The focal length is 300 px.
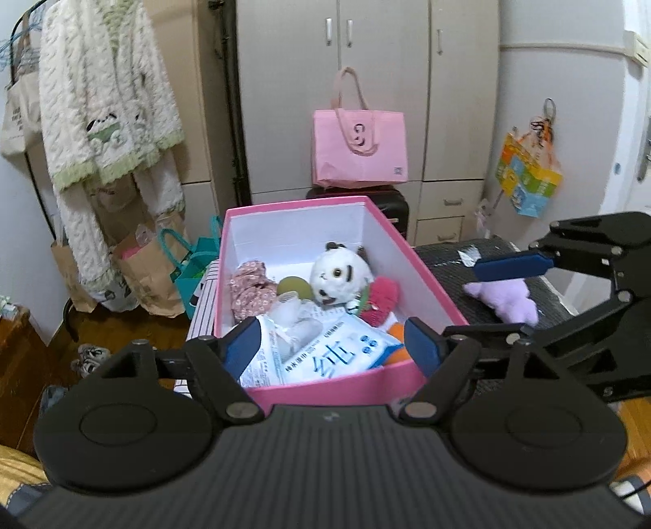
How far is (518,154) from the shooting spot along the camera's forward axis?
2.905 ft

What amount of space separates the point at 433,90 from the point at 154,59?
3.377ft

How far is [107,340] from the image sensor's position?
42.50 inches

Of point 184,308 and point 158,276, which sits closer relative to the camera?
point 158,276

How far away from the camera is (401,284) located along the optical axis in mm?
355

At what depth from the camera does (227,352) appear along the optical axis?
0.104 metres

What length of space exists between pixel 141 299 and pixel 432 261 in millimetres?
1031

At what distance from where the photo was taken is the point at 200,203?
1.221 m

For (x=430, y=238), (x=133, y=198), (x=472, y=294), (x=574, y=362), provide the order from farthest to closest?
1. (x=430, y=238)
2. (x=133, y=198)
3. (x=472, y=294)
4. (x=574, y=362)

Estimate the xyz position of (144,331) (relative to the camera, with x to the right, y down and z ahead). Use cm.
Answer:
(-82.3, 35.6, 114.4)

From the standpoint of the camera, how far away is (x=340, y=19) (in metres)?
0.820

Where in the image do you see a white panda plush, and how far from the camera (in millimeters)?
[340,276], 370 millimeters

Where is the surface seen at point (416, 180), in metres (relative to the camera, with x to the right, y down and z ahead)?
(0.367, -0.301, 1.219)

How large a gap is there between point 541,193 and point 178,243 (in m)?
1.319

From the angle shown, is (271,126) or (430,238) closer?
(271,126)

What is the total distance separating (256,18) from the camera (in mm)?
772

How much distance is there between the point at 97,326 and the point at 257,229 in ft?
4.327

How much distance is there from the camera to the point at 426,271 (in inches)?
11.60
